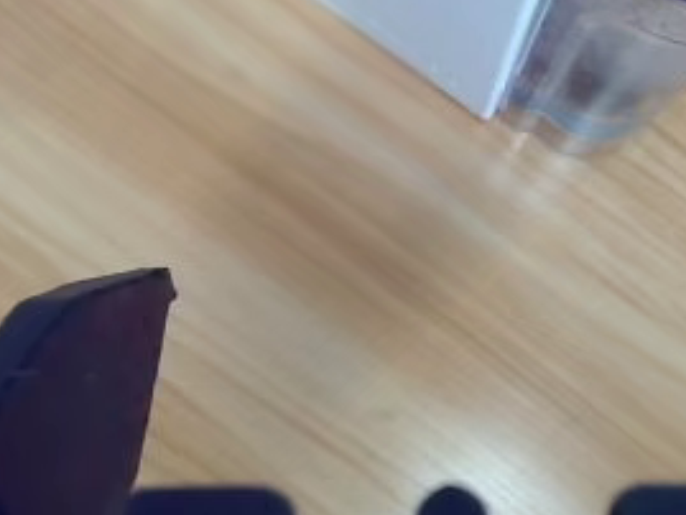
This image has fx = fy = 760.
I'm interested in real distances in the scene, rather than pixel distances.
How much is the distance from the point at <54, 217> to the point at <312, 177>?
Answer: About 12.5 cm, straight-line.
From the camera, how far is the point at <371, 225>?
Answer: 38.3 cm or so.
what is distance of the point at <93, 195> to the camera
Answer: Around 39.2 cm.
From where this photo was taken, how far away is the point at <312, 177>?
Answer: About 38.8 cm from the camera.
